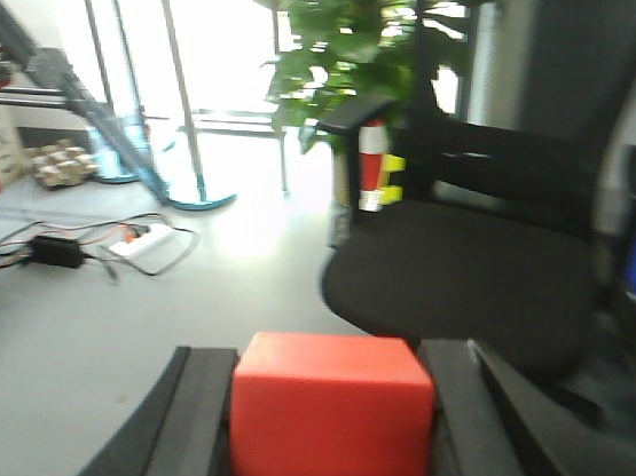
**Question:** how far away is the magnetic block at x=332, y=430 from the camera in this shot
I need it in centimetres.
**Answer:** 9.1 cm

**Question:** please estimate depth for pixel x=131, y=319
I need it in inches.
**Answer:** 65.6 in

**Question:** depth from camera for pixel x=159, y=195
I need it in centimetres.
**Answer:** 216.6 cm

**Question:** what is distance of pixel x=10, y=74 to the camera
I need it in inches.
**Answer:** 57.2 in

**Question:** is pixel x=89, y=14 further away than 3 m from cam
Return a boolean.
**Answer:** False

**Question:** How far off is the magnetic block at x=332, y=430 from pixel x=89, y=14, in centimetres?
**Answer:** 227.6 cm

